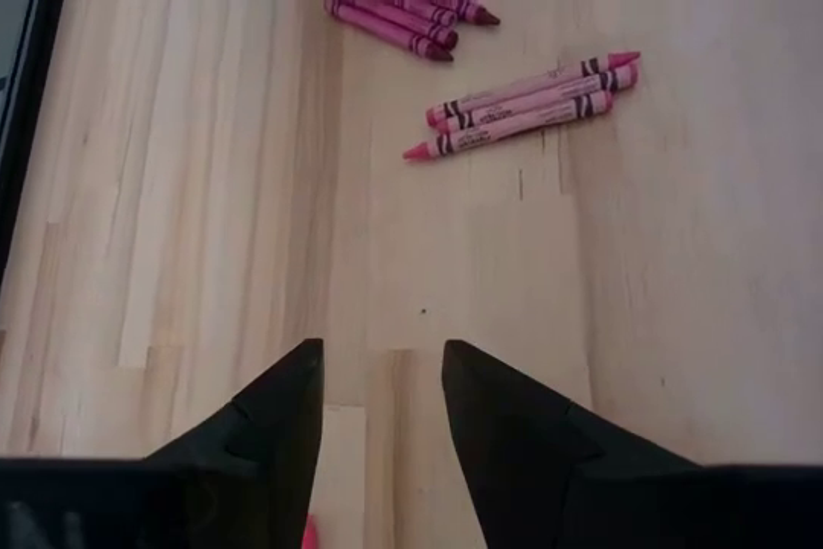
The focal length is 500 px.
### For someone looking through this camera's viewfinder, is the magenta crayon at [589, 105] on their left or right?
right

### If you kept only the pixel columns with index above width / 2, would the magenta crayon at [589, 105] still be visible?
yes

